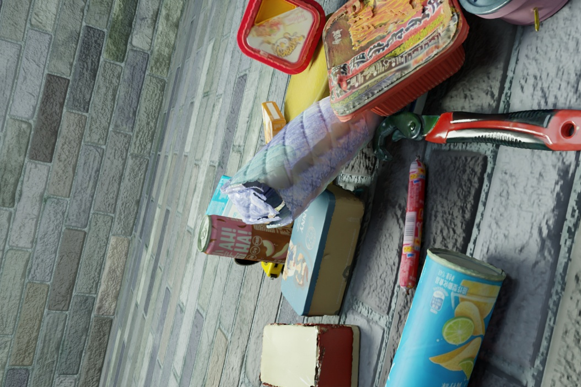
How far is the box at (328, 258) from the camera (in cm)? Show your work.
Endpoints: (335, 185), (306, 316)
True size ≈ 17.6 cm
Apparent size = √((335 - 306)² + (316 - 185)²) = 134 px
Focal length ≈ 510 px
Distance from the camera = focal length × true size / apparent size = 510 × 17.6 / 134 = 67.0 cm
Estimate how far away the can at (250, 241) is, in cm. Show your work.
Endpoints: (198, 233), (289, 245)
True size ≈ 13.5 cm
Apparent size = √((289 - 198)² + (245 - 233)²) = 92 px
Distance from the camera = focal length × true size / apparent size = 510 × 13.5 / 92 = 74.8 cm
